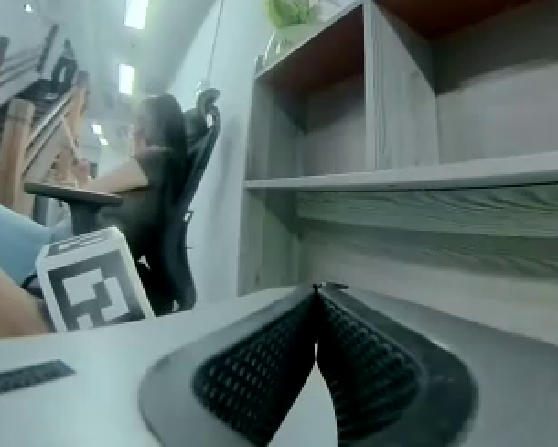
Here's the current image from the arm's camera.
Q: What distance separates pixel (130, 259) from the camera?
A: 0.194 meters
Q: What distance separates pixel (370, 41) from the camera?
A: 0.238 meters
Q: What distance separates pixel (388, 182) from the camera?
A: 0.235 meters
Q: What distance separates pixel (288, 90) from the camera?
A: 0.536 meters
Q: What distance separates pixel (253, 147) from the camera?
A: 0.515 meters
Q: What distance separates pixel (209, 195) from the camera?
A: 1.178 meters
